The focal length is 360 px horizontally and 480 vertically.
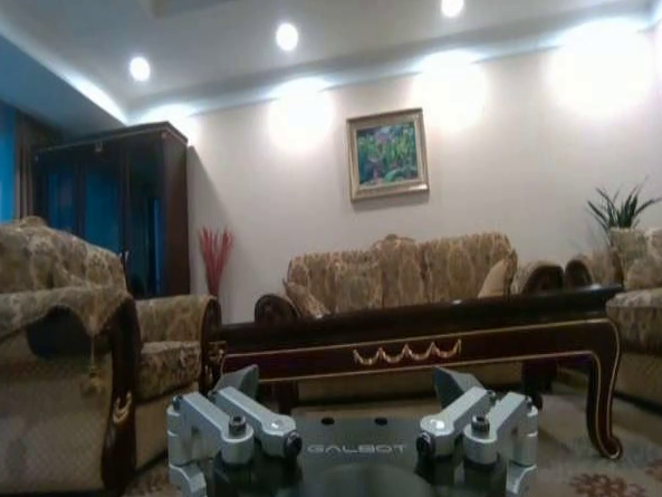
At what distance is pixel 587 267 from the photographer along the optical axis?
2.19 metres

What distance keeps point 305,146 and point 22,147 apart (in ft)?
9.46

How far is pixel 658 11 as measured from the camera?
3.38m

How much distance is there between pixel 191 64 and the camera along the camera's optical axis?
368.0 cm

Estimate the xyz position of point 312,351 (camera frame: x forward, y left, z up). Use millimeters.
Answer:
(1552, 80, -331)

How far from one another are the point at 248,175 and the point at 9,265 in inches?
93.38

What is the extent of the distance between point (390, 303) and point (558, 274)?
127.2 cm

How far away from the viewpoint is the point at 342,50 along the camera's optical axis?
12.214 ft

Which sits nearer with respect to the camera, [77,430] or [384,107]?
[77,430]

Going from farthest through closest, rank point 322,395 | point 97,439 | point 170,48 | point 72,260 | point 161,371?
point 170,48 > point 322,395 > point 72,260 > point 161,371 > point 97,439

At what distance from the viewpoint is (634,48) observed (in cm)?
342.7

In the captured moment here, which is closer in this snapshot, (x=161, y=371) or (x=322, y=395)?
(x=161, y=371)

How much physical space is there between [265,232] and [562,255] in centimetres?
286.3

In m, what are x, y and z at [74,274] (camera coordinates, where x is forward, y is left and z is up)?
(2.020, 1.454, -0.108)

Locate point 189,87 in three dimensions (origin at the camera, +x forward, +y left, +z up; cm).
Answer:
(398.2, 156.0, 133.3)

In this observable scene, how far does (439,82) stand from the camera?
3.68m

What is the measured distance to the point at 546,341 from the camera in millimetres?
1424

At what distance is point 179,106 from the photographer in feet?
13.35

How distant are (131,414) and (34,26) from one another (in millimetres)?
2872

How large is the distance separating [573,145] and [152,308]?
12.351 feet

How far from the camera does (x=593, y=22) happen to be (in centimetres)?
351.6

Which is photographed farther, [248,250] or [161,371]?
[248,250]

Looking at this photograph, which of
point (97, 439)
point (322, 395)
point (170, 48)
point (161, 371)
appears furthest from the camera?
point (170, 48)
